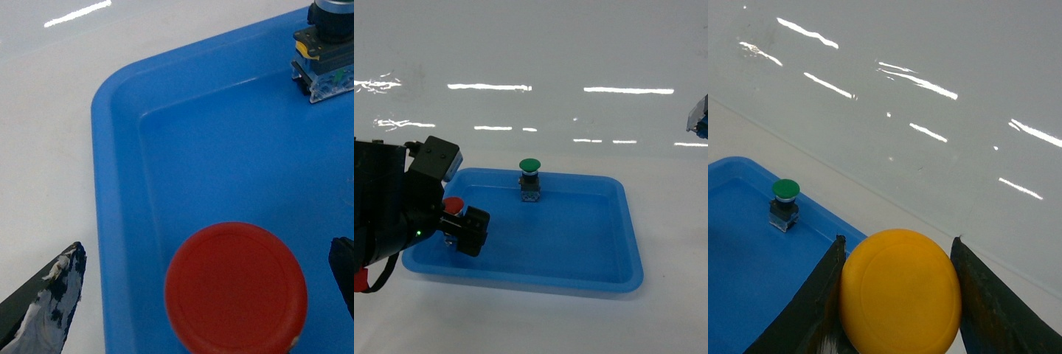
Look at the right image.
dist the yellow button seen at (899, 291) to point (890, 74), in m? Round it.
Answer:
0.53 m
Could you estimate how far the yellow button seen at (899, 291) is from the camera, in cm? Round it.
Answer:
8 cm
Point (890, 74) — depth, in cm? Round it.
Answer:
56 cm
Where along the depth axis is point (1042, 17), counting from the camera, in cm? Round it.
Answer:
48 cm
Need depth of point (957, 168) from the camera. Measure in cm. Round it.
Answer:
55 cm
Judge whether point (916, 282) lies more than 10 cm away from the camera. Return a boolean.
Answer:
False
